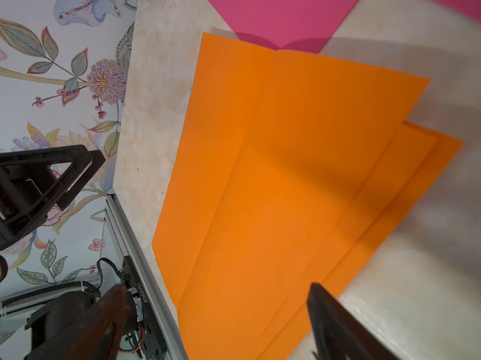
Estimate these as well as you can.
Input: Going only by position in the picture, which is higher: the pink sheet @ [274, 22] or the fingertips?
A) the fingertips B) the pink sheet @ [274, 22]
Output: B
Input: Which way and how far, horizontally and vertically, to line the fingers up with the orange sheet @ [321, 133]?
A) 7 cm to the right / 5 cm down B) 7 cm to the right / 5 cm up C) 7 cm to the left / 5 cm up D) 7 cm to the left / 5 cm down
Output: B
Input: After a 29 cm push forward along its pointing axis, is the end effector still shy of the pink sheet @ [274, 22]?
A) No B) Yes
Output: A
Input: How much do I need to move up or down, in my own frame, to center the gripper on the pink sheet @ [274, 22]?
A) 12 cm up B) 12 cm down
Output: A
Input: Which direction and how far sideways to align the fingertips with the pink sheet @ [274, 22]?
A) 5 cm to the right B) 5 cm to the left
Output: A
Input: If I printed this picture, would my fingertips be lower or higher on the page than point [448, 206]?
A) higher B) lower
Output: B
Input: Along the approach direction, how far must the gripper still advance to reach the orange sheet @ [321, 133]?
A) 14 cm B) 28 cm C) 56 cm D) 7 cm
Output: D
